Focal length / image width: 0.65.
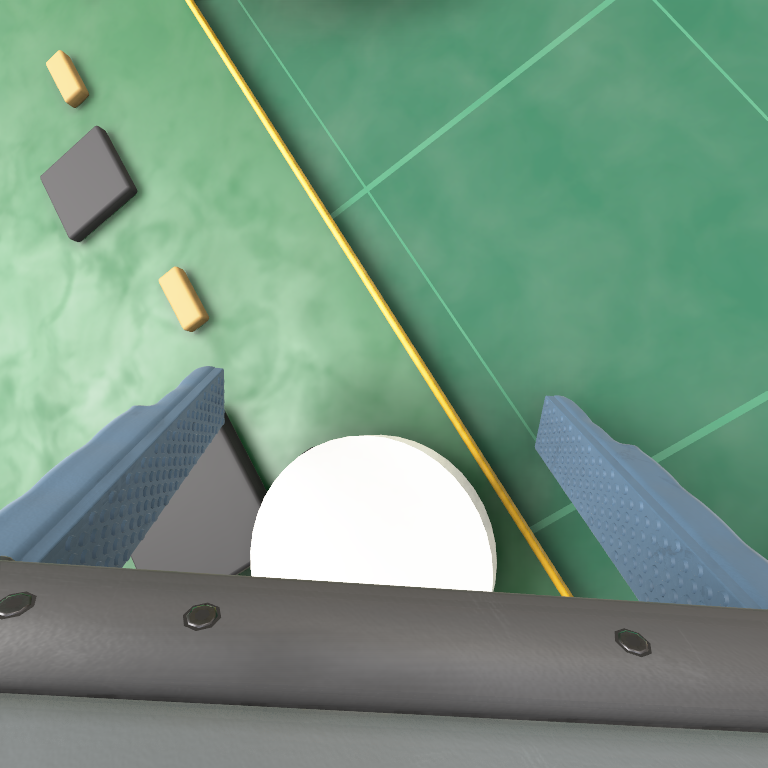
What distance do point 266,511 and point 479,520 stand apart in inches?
3.47

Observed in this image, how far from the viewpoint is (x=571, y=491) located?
0.571ft

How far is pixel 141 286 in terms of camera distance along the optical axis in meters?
0.29

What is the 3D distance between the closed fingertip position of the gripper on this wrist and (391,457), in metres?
0.02

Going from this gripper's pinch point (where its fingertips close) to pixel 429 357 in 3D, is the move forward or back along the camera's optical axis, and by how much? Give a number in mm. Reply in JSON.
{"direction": "forward", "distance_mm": 41}

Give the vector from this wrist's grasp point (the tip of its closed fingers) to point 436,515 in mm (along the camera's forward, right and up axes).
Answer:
(-15, 20, -40)

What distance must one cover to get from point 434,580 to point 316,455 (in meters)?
0.07

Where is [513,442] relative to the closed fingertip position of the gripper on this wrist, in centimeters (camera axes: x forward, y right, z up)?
(2.6, 5.9, -1.7)

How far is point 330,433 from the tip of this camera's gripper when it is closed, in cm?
5.0

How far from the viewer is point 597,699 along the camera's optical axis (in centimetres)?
6.1

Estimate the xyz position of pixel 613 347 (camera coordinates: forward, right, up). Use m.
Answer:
(0.226, 0.102, 0.016)

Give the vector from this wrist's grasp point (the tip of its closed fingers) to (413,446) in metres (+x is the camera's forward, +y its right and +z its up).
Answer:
(-0.008, 0.011, -0.014)

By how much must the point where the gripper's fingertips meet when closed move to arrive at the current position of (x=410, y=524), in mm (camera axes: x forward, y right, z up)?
(-12, 10, -44)

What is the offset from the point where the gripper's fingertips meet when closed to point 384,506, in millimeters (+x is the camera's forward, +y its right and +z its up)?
(-9, 0, -38)

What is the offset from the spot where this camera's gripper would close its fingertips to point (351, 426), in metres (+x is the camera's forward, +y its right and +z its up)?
(0.037, -0.016, -0.010)

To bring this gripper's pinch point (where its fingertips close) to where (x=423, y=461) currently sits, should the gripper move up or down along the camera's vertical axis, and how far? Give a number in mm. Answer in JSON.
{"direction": "down", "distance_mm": 20}

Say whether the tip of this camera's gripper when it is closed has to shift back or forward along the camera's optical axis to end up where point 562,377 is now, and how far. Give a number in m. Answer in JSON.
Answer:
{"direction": "forward", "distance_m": 0.022}

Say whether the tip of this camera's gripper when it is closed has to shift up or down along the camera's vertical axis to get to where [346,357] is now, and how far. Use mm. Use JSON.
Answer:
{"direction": "up", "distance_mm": 23}

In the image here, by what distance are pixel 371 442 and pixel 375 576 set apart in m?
0.05

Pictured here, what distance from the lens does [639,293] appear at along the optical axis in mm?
224
